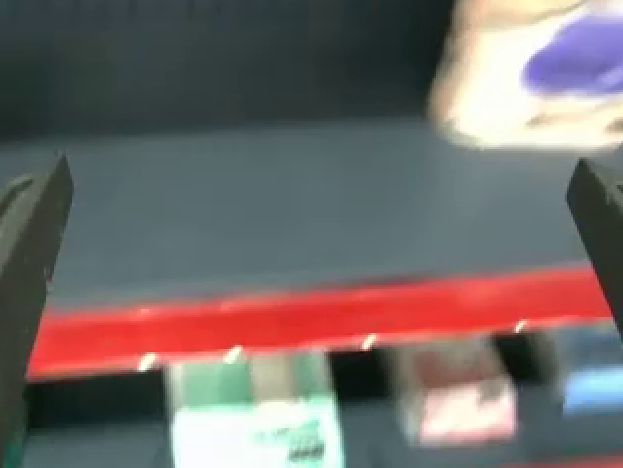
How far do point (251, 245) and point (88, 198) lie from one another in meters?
0.12

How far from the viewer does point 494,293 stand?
16.47 inches

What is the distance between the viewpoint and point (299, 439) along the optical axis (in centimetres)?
70.6

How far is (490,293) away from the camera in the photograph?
0.42 metres

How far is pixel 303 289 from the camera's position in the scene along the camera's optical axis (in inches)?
15.56

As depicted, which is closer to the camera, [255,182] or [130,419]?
[255,182]

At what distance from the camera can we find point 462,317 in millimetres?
421

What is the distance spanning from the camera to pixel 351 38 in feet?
1.76

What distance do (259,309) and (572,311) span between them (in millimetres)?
203

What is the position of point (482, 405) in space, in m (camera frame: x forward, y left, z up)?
(0.762, -0.193, -0.195)

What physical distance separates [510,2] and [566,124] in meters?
0.11

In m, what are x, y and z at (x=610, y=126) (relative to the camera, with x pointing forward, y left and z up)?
(0.454, -0.203, 0.074)

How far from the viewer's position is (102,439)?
0.74 m

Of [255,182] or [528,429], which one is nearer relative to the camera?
[255,182]

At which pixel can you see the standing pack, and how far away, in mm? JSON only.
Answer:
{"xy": [614, 8], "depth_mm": 381}

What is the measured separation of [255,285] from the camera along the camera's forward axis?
394 mm

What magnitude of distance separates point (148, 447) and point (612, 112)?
0.58m

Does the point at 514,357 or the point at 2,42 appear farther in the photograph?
the point at 514,357
